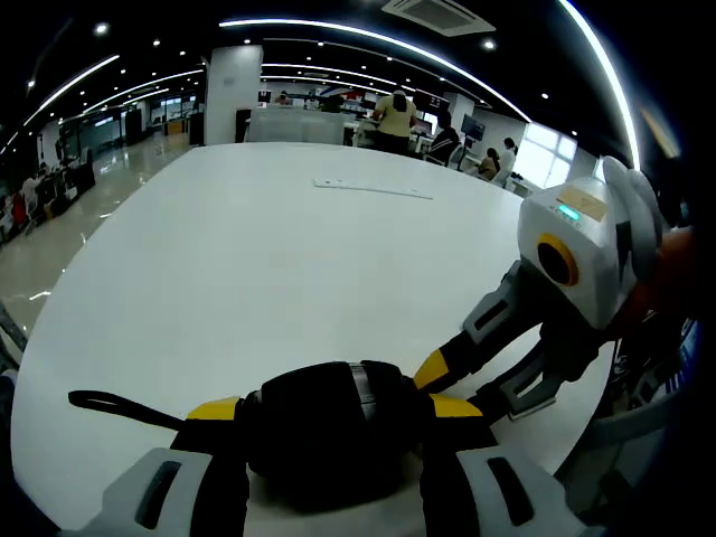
Estimate the true distance between the surface at (368, 207) and the tape measure at (336, 431). [cm] 39.6
How far is the tape measure at (336, 431) from where the picture was taken (cm)? 7.0
Say the depth of the surface at (478, 251). [cm] 37.8
The surface at (533, 346) nearer to the lens than the surface at (255, 322)? no
Estimate the real-world distance between the surface at (358, 198) and the surface at (292, 100). [cm] 587.2
